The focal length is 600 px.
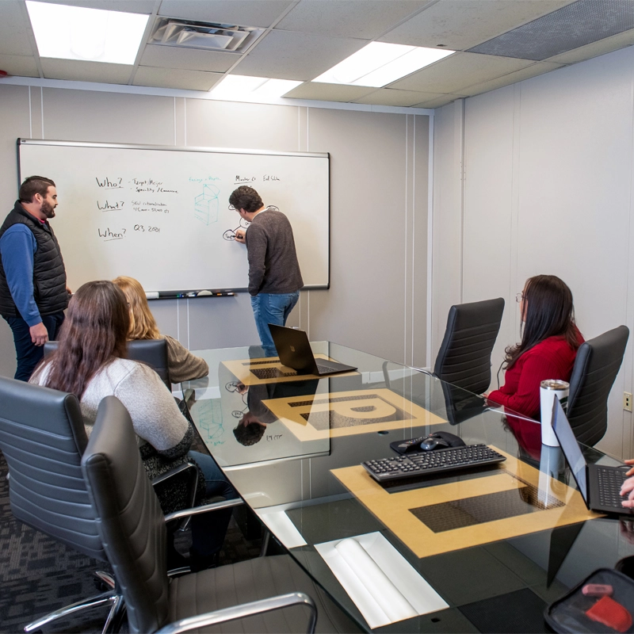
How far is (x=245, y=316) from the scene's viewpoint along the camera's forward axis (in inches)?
192

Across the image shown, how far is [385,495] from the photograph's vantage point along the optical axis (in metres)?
1.45

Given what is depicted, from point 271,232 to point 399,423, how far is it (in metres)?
2.60

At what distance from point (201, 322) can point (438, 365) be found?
7.69ft

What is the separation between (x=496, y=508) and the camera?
4.50ft

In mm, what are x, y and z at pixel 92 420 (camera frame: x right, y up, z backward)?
(-684, -315, -1830)

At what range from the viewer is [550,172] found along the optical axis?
4.11 m

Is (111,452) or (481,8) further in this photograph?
(481,8)

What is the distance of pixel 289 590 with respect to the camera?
1.47m

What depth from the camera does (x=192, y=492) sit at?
2010 millimetres

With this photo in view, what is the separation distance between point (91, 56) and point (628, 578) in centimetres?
382

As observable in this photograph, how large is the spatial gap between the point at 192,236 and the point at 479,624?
3955 millimetres

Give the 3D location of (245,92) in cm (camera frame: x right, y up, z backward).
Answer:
(-55, 174, -464)

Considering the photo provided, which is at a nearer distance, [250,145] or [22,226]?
[22,226]

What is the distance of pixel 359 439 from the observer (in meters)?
1.86

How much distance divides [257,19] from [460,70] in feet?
5.28

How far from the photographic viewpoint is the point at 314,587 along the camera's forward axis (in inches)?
60.3

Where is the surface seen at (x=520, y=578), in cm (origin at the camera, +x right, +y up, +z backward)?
(38, -49, -113)

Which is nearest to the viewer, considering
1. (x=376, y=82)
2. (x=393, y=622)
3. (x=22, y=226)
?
(x=393, y=622)

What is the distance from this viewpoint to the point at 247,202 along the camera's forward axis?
438cm

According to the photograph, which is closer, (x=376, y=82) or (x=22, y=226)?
(x=22, y=226)

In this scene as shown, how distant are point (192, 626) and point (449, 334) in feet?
6.63

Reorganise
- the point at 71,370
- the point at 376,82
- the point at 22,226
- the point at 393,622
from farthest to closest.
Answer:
the point at 376,82 → the point at 22,226 → the point at 71,370 → the point at 393,622
